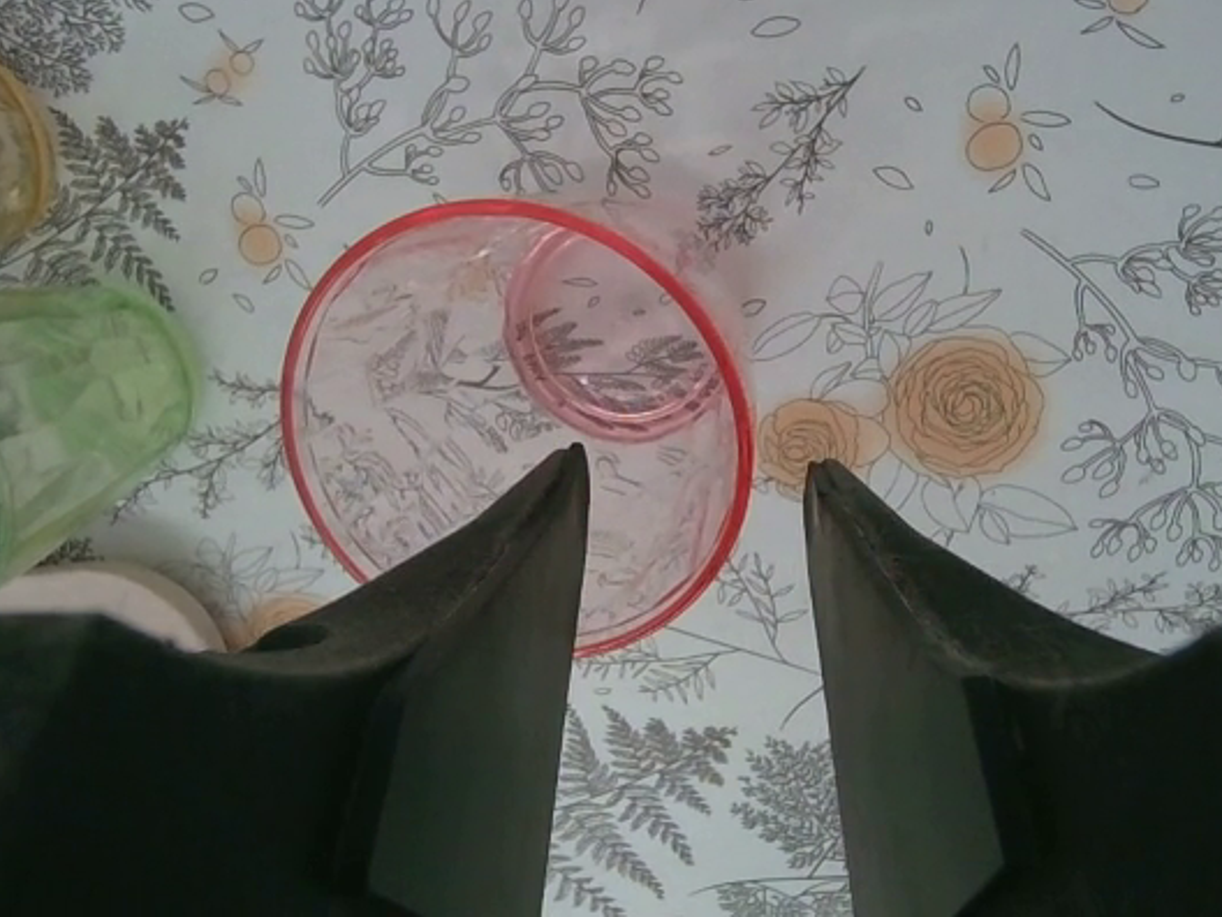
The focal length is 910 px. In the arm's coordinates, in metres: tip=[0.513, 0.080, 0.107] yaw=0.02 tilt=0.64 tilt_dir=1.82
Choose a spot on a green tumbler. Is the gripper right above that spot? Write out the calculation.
Green tumbler: at (82, 383)
Spot straight below the gripper: (758, 346)
Error right in the image ~ -0.158 m
Error up in the image ~ -0.005 m
Image right, in the arm's axes = (cos(yaw), sin(yaw)) = (cos(0.02), sin(0.02)) = (1.000, 0.020)
Image up, in the arm's axes = (-sin(yaw), cos(yaw)) = (-0.020, 1.000)
Move = error right * image right + error up * image up = -0.158 * (1.000, 0.020) + (-0.005) * (-0.020, 1.000) = (-0.158, -0.008) m
Target = tip + move = (0.513, 0.080) + (-0.158, -0.008) = (0.355, 0.072) m
Length of the move = sqrt((-0.158)**2 + (-0.008)**2) = 0.158 m
Lined up (within 0.02 m)? 0.158 >= 0.02, so no
